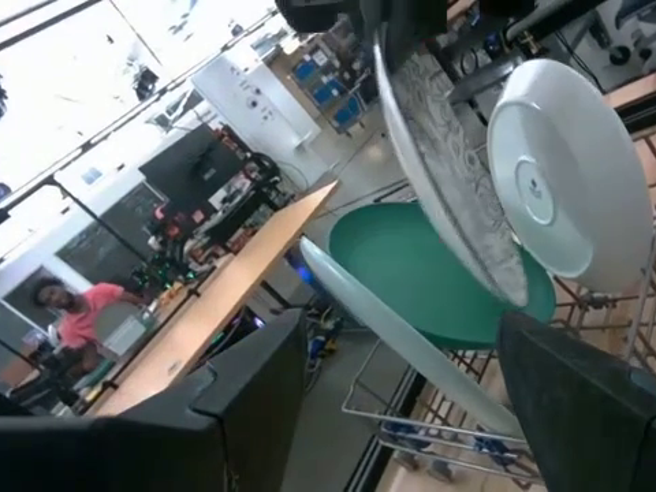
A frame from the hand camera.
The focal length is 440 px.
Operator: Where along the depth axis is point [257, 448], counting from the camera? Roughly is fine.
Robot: 0.07 m
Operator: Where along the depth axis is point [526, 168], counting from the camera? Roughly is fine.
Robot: 0.40 m
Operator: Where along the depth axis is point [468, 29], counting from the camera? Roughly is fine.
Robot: 3.16 m
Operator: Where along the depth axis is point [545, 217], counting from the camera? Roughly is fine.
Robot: 0.40 m
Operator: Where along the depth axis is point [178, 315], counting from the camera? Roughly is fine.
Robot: 2.48 m
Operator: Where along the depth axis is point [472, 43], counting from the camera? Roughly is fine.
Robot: 3.22 m
